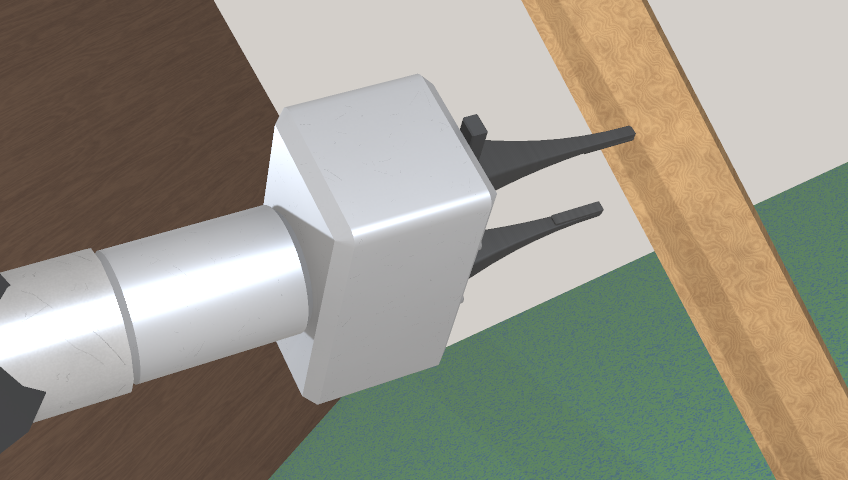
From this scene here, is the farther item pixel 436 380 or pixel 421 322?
pixel 436 380

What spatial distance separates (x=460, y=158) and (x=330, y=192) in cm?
4.7

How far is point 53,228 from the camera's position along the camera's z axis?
4316mm

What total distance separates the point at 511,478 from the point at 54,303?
3.18m

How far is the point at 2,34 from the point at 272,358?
1245mm

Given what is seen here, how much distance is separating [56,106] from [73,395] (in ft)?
13.49

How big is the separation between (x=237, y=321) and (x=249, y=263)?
20 mm

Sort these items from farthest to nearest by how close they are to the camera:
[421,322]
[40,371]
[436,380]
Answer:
[436,380] > [421,322] > [40,371]

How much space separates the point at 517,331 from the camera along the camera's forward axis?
4769 mm

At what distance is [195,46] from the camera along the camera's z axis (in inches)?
203.64

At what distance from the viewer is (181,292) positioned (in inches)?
20.73

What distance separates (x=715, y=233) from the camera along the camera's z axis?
1.56m

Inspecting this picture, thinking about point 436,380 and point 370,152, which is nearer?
point 370,152

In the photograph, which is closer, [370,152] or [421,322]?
[370,152]

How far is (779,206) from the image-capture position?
14.949ft

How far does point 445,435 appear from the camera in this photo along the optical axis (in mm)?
4187

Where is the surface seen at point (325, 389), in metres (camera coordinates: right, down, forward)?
(-0.036, 0.054, 0.585)

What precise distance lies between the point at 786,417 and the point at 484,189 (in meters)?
1.14

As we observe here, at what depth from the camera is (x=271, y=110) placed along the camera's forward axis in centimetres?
540.3

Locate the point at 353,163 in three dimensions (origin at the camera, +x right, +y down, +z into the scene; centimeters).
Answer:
(-2.3, -2.5, 52.6)

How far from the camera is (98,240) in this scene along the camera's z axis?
14.592ft

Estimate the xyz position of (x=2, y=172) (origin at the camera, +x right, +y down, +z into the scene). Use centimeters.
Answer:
(-109.9, -17.6, 423.3)

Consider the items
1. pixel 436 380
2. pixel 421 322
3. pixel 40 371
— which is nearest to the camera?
pixel 40 371
